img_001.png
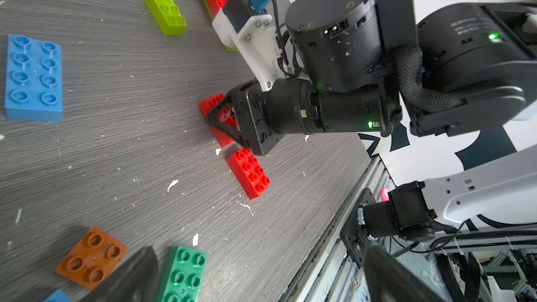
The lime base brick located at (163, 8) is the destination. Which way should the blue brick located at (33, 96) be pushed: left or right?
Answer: Right
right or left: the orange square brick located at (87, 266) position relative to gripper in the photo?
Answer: Left
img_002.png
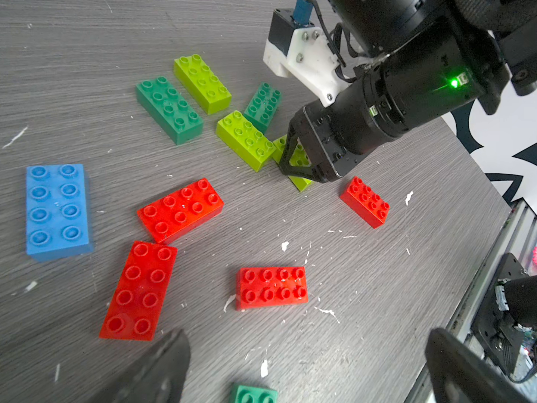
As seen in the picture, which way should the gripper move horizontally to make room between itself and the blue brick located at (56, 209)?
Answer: Right
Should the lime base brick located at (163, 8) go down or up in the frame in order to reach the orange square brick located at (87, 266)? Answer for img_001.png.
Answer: Down
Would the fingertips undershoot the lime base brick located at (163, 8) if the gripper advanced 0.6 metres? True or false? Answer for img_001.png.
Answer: False
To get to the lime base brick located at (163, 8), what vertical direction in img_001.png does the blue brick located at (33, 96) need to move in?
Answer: Up
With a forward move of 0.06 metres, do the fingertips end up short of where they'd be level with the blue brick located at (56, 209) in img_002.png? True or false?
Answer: True
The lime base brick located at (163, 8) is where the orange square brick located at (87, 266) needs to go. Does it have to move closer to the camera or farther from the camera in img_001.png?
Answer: Farther
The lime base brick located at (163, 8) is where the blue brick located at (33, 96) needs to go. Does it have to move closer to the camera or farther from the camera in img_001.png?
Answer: Farther
